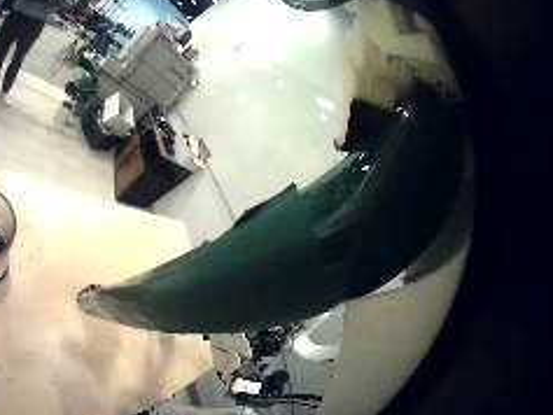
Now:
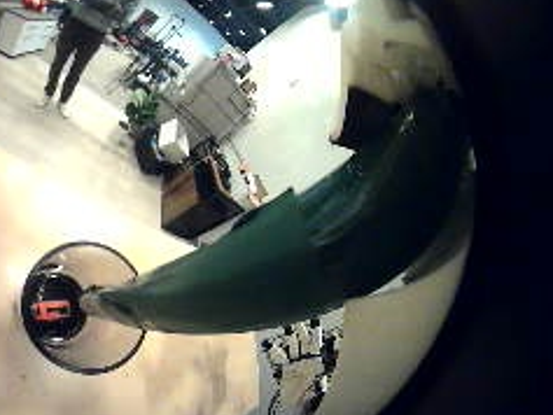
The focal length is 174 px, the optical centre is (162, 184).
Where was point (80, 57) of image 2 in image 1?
[22, 45]
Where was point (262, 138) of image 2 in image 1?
[206, 103]
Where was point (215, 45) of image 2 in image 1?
[160, 16]
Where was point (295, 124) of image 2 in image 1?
[236, 87]
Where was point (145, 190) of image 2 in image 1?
[96, 166]
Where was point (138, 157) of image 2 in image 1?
[86, 135]
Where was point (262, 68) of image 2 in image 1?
[206, 35]
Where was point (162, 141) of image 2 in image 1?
[106, 115]
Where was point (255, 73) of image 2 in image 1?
[198, 40]
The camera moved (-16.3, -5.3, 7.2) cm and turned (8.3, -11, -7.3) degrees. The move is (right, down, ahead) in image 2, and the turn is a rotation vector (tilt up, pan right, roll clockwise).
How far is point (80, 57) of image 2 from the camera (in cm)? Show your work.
Match in image 1: (22, 45)
Lens distortion: too large to triangulate
Depth by eye ≈ 119.4 cm
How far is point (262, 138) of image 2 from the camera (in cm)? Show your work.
Match in image 1: (206, 103)
Lens distortion: too large to triangulate
Depth by eye ≈ 172.5 cm
